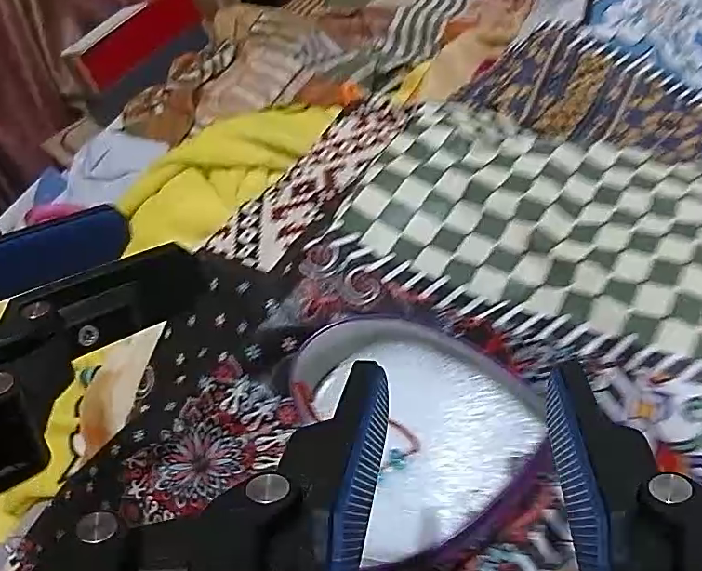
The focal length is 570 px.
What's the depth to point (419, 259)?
Close to 268 mm.
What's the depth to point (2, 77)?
Close to 1315 mm.
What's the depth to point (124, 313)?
Close to 131 mm.
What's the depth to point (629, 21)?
Close to 400 mm.
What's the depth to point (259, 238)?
Close to 320 mm.
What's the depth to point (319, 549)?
Close to 75 mm.
